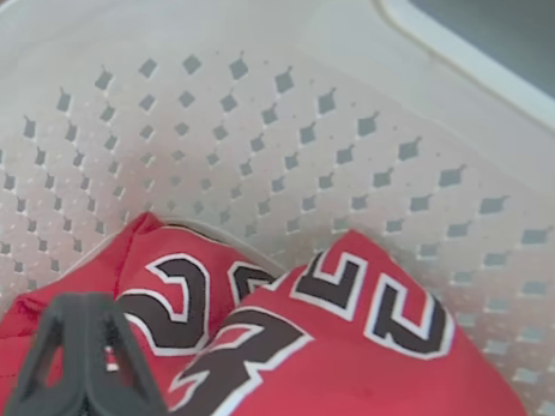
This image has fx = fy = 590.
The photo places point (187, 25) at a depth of 16 centimetres.
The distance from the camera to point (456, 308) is 21 centimetres.
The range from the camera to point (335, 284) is 20 centimetres.
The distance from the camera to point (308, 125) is 18 centimetres.
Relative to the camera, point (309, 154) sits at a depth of 19 centimetres.
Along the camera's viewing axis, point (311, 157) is 20 centimetres out.
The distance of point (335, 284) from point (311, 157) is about 4 centimetres.
